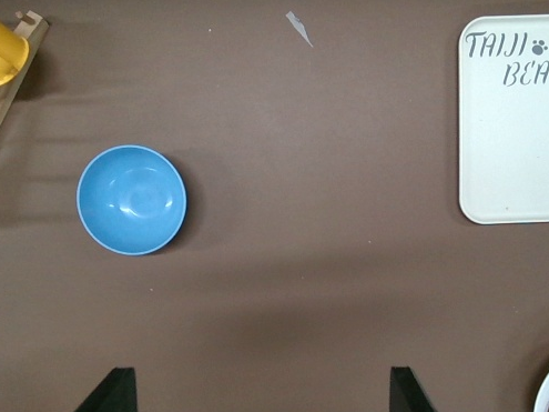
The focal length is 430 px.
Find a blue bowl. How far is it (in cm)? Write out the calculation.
Position in the image: (131, 198)
Endpoints: (77, 200), (185, 200)
Span in the image = 185 - 77 = 108 px
Actual span: about 13.0 cm
Depth = focal length * actual span / span in the image = 430 * 13.0 / 108 = 51.8 cm
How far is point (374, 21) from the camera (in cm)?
54.9
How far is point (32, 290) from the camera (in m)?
0.583
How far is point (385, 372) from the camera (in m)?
0.587
